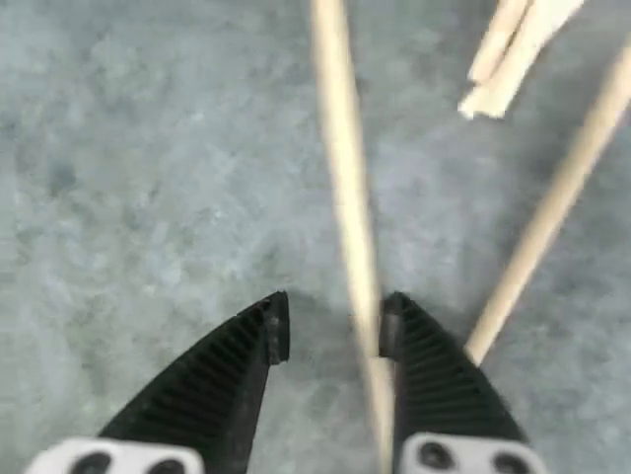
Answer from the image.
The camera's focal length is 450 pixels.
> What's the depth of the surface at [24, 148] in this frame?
Estimated at 11.3 centimetres.
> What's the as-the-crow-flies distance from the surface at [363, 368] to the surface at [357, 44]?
roughly 9.9 centimetres
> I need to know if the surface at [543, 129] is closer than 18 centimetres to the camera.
yep
